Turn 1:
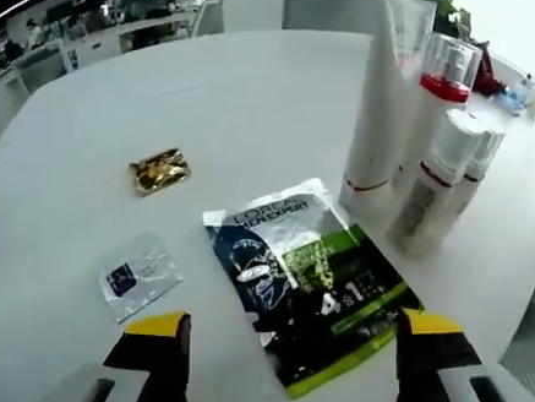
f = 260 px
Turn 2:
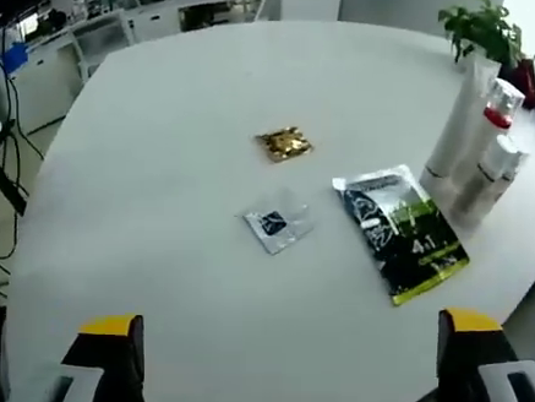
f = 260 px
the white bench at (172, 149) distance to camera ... 35.2 cm
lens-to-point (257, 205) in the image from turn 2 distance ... 28.4 cm
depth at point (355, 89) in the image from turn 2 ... 46.6 cm
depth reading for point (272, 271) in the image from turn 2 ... 23.4 cm
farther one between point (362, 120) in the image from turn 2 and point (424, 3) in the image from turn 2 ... Point (424, 3) in the image from turn 2
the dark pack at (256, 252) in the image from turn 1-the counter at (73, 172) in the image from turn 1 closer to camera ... The dark pack
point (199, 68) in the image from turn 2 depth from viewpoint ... 55.5 cm
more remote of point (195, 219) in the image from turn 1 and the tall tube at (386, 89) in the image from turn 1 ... Point (195, 219) in the image from turn 1
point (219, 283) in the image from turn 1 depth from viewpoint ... 17.9 cm
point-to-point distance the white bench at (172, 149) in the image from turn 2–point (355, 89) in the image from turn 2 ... 36.5 cm
